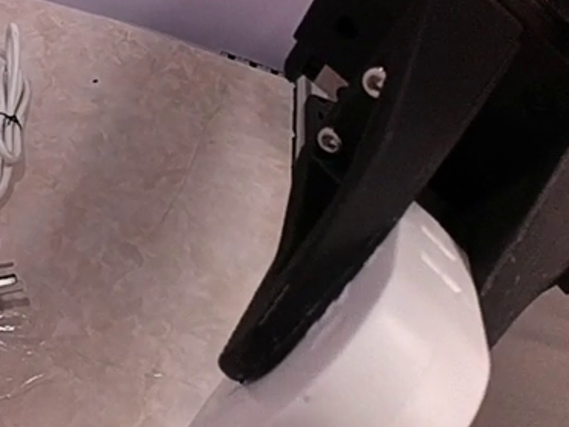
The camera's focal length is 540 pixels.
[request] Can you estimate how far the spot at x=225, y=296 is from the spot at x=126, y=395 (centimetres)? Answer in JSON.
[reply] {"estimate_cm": 11.1}
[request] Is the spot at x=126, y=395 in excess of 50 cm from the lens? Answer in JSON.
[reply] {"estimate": false}
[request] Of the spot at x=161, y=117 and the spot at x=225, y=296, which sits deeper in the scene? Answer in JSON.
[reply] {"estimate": "spot at x=161, y=117"}
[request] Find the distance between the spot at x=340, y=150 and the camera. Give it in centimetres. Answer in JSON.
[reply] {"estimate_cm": 10.7}
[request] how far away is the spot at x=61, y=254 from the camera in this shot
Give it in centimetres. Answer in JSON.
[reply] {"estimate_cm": 35.2}
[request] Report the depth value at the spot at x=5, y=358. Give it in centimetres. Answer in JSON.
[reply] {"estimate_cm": 28.4}
